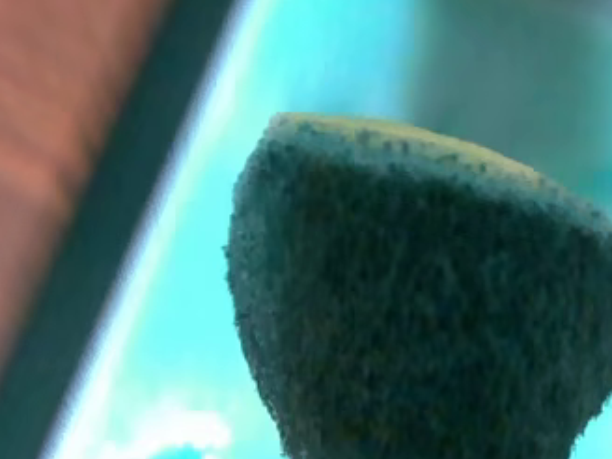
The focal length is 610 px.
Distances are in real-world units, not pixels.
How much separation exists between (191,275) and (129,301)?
16 millimetres

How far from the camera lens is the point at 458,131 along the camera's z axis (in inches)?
6.25

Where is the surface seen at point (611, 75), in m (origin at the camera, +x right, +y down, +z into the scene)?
(0.083, -0.042, 0.156)

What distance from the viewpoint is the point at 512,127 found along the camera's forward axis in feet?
0.52

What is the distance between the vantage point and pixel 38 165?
6.66 inches

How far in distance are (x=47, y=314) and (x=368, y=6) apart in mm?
112

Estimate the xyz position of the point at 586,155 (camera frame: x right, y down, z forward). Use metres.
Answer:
(0.076, -0.020, 0.155)

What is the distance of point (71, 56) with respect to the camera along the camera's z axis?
170 mm

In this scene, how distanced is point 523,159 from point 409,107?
0.03m

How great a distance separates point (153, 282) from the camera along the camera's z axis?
160mm

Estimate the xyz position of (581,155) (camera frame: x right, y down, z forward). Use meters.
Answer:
(0.074, -0.020, 0.156)

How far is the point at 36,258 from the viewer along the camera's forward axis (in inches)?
6.60

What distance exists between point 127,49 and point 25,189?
44 millimetres

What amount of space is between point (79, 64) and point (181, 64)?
0.088 ft

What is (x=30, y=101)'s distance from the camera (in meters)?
0.17

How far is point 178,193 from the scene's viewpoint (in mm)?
162

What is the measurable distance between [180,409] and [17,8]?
4.31 inches

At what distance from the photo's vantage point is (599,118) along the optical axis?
0.16m
